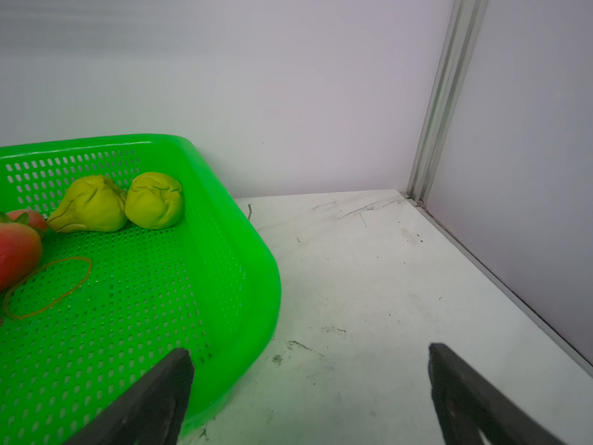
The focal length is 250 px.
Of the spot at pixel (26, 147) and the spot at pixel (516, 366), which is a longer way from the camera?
the spot at pixel (26, 147)
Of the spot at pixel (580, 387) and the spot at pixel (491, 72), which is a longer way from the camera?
the spot at pixel (491, 72)
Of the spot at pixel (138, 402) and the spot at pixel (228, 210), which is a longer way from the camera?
the spot at pixel (228, 210)
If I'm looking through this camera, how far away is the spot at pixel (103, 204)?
296 mm
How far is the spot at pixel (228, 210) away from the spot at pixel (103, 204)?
189 mm
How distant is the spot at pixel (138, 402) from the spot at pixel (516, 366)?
279 mm
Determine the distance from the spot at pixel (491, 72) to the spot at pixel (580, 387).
348 mm
